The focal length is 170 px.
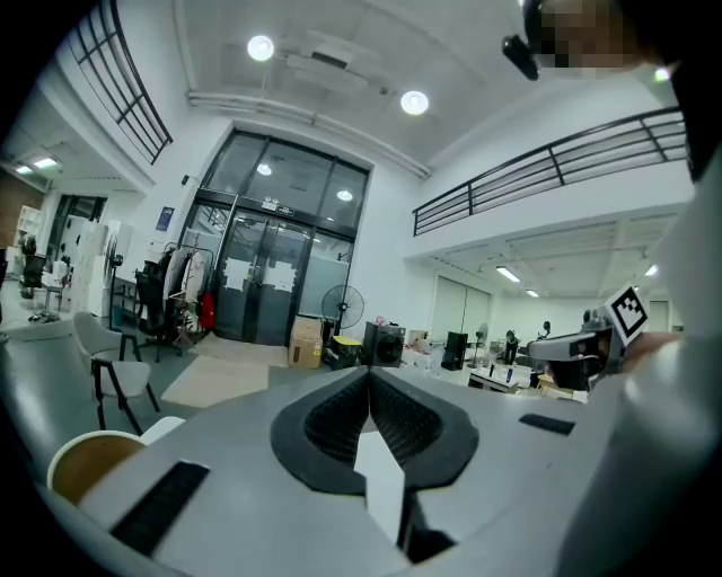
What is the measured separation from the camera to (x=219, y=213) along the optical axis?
255.8 centimetres

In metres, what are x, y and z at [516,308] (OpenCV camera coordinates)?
(5.406, 0.789, 4.939)

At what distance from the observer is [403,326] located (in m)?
3.852

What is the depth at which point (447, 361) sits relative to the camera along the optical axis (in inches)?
167.86

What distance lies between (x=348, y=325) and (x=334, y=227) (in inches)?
81.08

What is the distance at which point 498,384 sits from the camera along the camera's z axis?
1.571m

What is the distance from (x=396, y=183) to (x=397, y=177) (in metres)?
0.198

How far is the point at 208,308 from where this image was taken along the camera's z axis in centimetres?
214.9

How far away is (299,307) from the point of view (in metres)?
3.189

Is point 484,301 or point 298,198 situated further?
point 484,301

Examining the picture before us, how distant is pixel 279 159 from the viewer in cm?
301.0

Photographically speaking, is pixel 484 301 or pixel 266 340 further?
pixel 484 301

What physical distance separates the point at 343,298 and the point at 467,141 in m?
4.457

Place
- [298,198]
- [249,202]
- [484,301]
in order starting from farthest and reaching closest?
[484,301] > [298,198] > [249,202]

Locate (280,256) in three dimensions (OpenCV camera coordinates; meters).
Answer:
(-1.653, -0.582, 3.059)

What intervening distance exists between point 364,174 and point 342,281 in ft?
9.262

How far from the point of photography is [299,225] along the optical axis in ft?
10.559

